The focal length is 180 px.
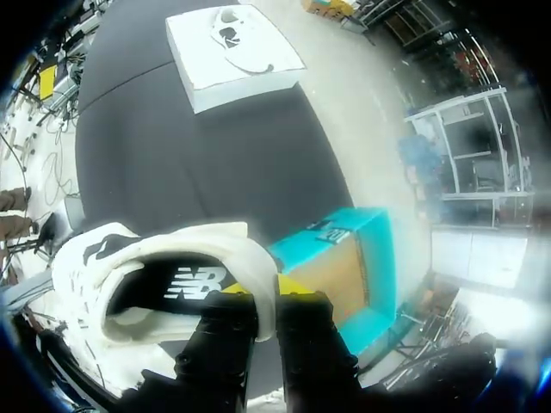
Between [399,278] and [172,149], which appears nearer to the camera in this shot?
[172,149]

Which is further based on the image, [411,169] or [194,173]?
[411,169]

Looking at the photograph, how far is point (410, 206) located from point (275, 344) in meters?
2.240

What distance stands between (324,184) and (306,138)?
0.133 meters

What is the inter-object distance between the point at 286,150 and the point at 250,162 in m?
0.098

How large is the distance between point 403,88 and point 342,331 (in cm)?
338.0

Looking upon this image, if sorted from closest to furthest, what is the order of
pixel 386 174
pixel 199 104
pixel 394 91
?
pixel 199 104
pixel 386 174
pixel 394 91

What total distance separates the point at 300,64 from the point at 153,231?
54.7 centimetres

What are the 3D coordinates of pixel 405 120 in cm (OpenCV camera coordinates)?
(192.6, -125.7, 180.5)

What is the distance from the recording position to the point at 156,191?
1.168ft

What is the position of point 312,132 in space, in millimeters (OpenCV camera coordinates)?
(120, -211, 467)

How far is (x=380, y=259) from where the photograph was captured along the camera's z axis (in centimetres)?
42.0

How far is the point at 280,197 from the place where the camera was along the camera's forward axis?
0.440 m

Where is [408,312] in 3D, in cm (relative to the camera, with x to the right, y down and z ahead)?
(219.2, 164.7, 188.3)

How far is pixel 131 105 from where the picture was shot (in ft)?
1.054

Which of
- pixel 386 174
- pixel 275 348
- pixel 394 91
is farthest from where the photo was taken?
pixel 394 91

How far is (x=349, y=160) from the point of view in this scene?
1.473 m

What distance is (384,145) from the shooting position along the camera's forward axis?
1.626m

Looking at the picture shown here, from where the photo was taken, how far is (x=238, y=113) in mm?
408

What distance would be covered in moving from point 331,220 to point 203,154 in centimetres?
34.0

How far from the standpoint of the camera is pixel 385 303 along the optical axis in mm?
433

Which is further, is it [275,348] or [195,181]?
[275,348]

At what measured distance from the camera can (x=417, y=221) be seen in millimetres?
1846
